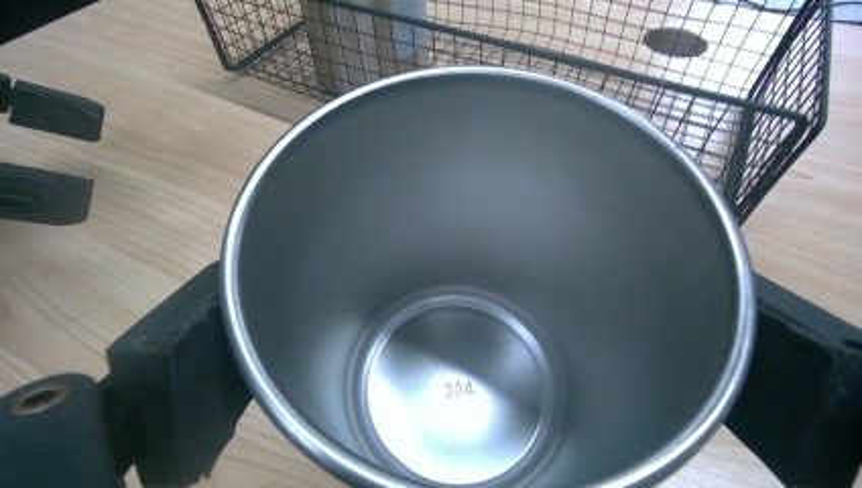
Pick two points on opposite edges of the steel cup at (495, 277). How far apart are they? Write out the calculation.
Real size ≈ 7.9 cm
Edges: (222, 277), (751, 277)
Apparent size = 751 - 222 = 529 px
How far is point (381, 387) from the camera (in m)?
0.105
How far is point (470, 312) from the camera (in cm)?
11.9
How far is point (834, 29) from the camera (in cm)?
36.6
